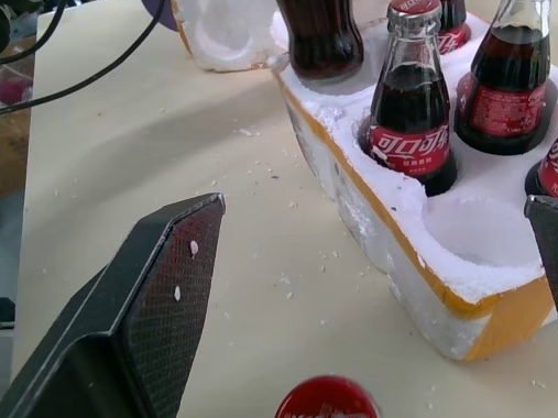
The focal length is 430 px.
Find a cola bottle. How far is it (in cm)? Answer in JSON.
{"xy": [501, 101], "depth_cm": 26.9}
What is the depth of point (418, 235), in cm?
22.2
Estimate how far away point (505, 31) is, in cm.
25.0
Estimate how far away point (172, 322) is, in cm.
7.1
